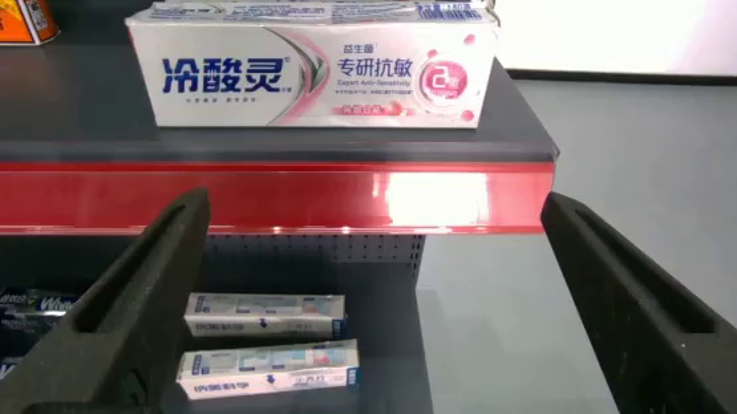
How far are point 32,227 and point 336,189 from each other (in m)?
0.20

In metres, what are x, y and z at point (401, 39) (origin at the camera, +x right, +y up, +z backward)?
(0.021, 0.109, -0.286)

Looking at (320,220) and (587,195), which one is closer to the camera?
(320,220)

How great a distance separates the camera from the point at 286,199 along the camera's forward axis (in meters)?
0.30

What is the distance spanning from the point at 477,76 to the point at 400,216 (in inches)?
4.33

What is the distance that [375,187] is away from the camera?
305mm

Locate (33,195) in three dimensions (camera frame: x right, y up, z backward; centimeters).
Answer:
(-22.3, 0.8, -27.7)

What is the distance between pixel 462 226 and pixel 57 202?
0.28 meters

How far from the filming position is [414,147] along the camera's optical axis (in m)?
0.30

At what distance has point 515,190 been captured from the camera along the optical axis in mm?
313

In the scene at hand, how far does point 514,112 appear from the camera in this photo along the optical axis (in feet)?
1.12

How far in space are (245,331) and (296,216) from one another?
1.021 ft

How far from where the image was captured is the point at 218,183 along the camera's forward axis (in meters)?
0.29

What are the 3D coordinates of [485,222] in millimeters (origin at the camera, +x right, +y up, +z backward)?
(84, -11, -318)

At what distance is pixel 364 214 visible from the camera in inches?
12.15

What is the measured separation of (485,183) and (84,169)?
0.27m

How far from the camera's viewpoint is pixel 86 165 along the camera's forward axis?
0.28 meters

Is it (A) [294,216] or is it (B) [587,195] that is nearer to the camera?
(A) [294,216]

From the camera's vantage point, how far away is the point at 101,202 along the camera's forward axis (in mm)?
284

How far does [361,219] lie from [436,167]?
0.208 ft
